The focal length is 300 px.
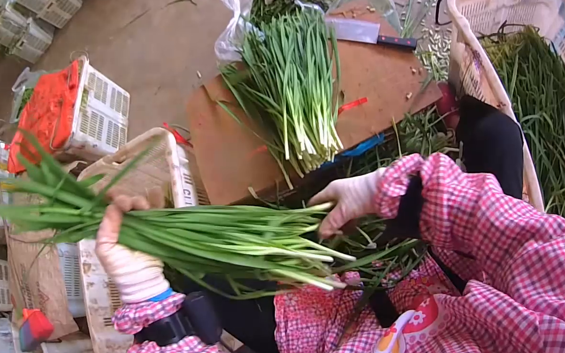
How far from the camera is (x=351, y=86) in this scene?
655mm

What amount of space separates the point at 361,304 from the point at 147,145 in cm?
67.3

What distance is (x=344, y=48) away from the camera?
2.233 feet

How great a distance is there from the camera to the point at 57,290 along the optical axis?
2.778 feet

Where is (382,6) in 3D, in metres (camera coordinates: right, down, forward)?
(0.373, -0.576, 0.872)

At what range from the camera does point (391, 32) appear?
25.01 inches

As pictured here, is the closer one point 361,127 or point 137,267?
point 137,267

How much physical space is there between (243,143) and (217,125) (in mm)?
104

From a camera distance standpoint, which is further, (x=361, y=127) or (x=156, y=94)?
(x=156, y=94)

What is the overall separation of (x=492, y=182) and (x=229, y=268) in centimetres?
34.6

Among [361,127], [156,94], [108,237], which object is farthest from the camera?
[156,94]

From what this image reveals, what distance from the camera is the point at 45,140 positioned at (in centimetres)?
98.3

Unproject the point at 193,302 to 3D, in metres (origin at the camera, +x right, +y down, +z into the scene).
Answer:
(-0.104, 0.158, 0.330)

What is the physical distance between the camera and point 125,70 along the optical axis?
5.096 feet

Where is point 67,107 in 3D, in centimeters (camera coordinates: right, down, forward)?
(-85.6, -25.9, 93.3)

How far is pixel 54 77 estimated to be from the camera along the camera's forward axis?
1.08m

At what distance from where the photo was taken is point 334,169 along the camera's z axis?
762 mm

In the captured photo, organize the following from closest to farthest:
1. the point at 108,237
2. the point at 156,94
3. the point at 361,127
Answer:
the point at 108,237
the point at 361,127
the point at 156,94

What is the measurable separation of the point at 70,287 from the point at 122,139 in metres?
0.74

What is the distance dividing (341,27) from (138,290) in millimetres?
725

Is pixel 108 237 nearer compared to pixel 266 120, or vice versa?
pixel 108 237

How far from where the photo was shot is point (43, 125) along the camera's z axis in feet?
3.25

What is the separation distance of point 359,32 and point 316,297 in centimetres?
61.0
